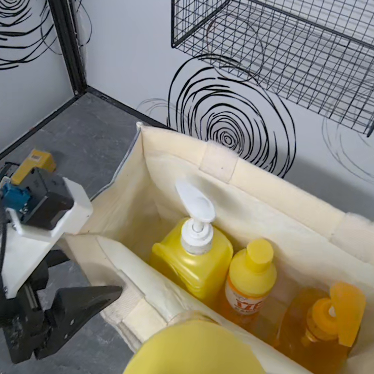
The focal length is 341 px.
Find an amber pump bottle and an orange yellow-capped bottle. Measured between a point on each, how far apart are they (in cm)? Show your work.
Amber pump bottle: pixel (322, 331), depth ≈ 33.5 cm
Orange yellow-capped bottle: pixel (251, 283), depth ≈ 37.3 cm
Gap in the image plane ≈ 7.3 cm
Depth gap = 37.3 - 33.5 = 3.8 cm
Distance = sqrt(gap in the image plane^2 + depth gap^2) = sqrt(7.3^2 + 3.8^2) = 8.2 cm
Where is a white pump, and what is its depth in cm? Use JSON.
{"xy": [197, 233], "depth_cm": 35.2}
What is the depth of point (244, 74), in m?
0.643
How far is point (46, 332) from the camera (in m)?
0.278
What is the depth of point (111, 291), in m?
0.319
